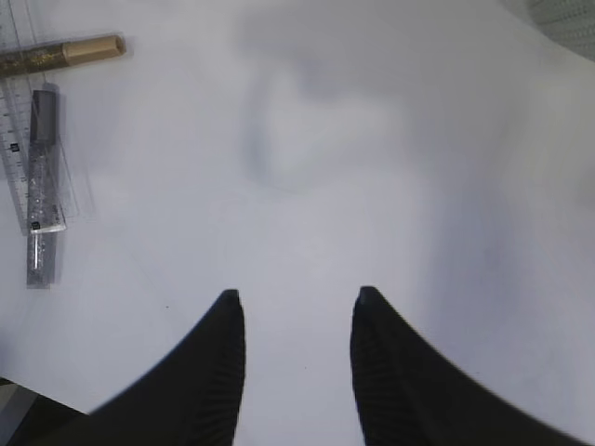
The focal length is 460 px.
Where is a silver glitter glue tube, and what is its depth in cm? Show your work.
Position in the image: (42, 163)
Endpoints: (41, 287), (43, 90)
Apparent span = sqrt((43 - 41)**2 + (287 - 90)**2) = 197 px
Real span ~ 12.9 cm
Distance = focal length * real span / apparent span = 460 * 12.9 / 197 = 30.1 cm
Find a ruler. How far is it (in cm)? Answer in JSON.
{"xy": [15, 88], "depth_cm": 28.5}
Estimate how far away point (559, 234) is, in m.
0.28
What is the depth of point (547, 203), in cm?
27.7
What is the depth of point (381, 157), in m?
0.28
